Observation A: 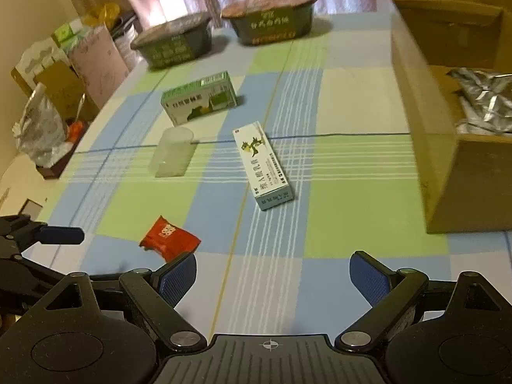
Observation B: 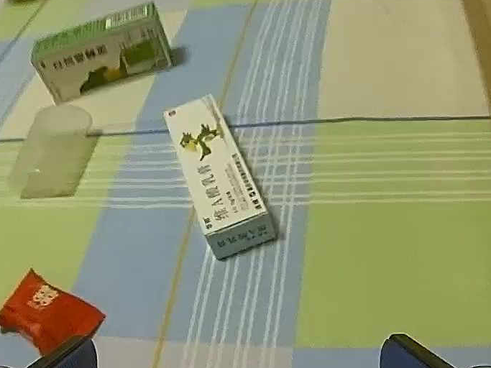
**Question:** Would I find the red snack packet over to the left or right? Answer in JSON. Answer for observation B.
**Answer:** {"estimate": "left"}

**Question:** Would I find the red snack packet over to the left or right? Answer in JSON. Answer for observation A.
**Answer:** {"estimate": "left"}

